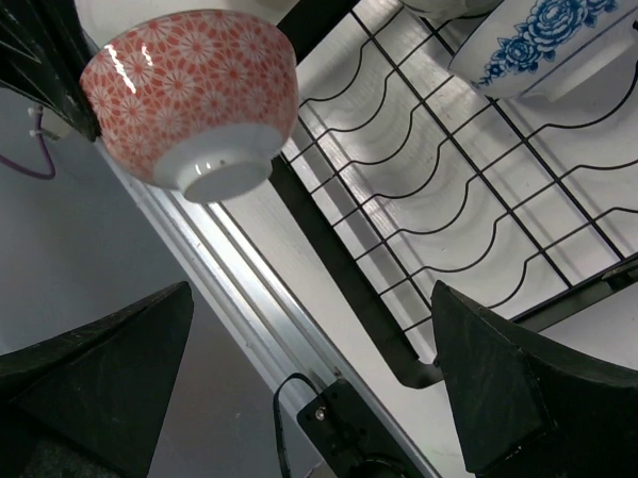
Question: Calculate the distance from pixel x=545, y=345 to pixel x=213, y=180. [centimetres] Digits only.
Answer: 16.8

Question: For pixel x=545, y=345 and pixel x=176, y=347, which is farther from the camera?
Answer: pixel x=176, y=347

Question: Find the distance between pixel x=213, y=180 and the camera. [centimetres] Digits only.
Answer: 21.1

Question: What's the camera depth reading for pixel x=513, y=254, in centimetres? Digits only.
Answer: 30.8

